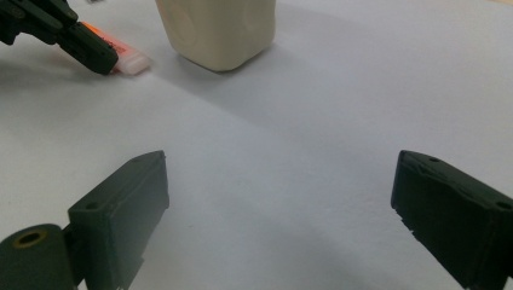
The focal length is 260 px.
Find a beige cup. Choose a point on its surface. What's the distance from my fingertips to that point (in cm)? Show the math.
Where the fingertips would meet: at (276, 159), depth ~ 11.2 cm
Beige cup: at (219, 30), depth ~ 19.4 cm
Ahead = object depth - fingertip depth = 19.4 - 11.2 = 8.2 cm
Right of the fingertips ~ -3.6 cm
Down from the fingertips ~ -9.1 cm
Total distance = sqrt(ahead**2 + right**2 + down**2) = sqrt(8.2**2 + (-3.6)**2 + (-9.1)**2) = 12.8 cm
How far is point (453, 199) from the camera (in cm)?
6.9
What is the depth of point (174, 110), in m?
0.203
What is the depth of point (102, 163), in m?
0.174
